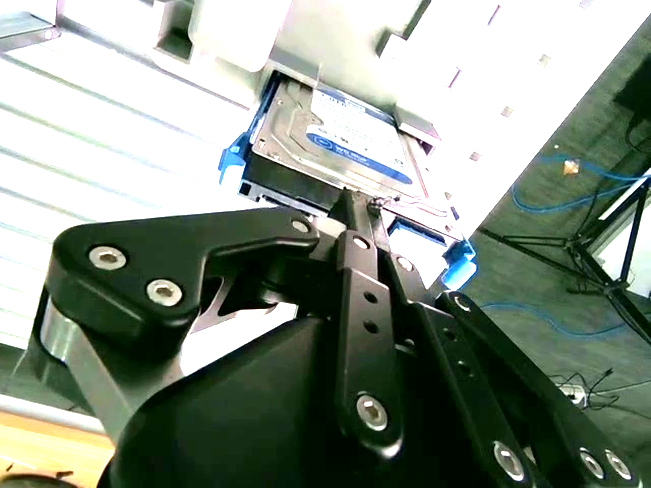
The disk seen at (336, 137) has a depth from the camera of 20.4cm.
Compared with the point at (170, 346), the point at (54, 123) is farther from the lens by 23.9cm.
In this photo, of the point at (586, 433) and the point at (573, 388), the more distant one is the point at (573, 388).
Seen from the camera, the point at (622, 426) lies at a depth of 189.3cm.
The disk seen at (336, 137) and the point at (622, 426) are 238.9cm apart.
